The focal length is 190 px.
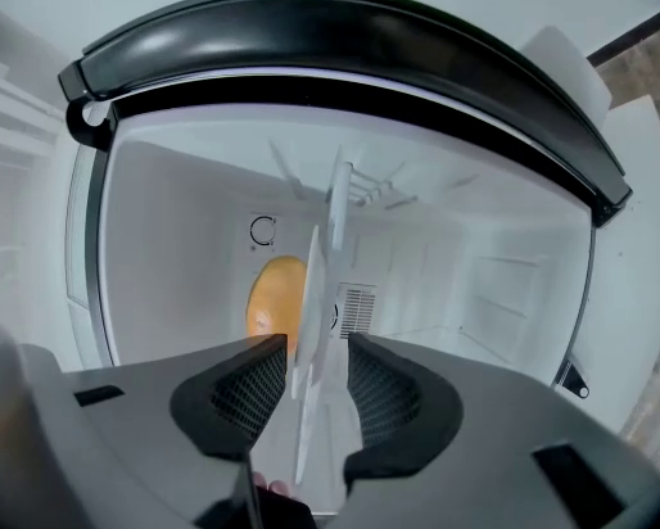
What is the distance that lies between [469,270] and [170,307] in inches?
15.75

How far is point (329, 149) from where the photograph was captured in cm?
10.1

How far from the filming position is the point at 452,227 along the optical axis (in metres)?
0.295

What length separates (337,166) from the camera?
123mm

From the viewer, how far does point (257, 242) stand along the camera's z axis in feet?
0.924

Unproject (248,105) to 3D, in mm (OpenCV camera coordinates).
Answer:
(-39, -75, 70)

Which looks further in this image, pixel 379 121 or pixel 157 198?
pixel 157 198

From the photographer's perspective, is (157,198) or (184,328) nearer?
(157,198)

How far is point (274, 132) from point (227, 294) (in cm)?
26.8

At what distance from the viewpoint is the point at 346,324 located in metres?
0.317

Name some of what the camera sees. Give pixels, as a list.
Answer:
- food (275, 295)

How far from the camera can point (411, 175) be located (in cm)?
12.4

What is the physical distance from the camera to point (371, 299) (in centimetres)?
31.2

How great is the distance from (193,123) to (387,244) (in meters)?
0.280

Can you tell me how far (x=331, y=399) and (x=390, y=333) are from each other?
162 millimetres

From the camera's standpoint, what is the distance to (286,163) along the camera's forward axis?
125mm

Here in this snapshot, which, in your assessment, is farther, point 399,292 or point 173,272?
point 399,292

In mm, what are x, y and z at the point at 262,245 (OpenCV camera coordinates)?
(-103, -27, 283)
